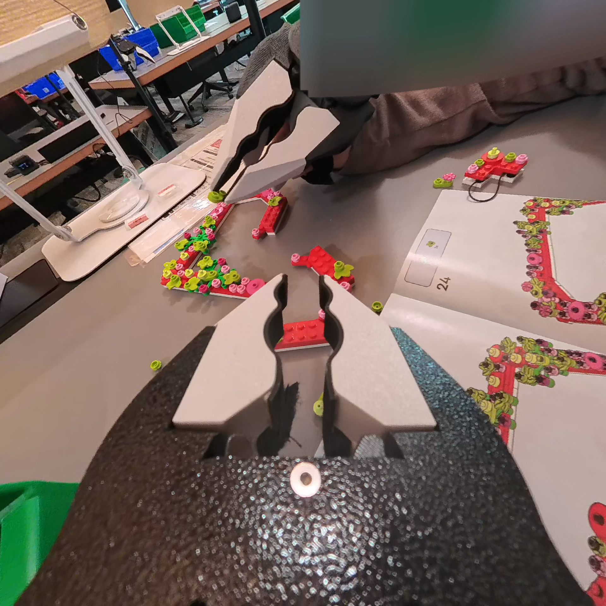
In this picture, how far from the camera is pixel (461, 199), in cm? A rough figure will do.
roughly 21 centimetres

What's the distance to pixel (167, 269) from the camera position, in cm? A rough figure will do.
roughly 25 centimetres

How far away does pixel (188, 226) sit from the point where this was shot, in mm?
roughly 306 millimetres

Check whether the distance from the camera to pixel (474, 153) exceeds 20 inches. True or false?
false

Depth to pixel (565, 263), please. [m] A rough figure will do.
roughly 0.16 metres

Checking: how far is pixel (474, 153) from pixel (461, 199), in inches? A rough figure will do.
roughly 3 inches

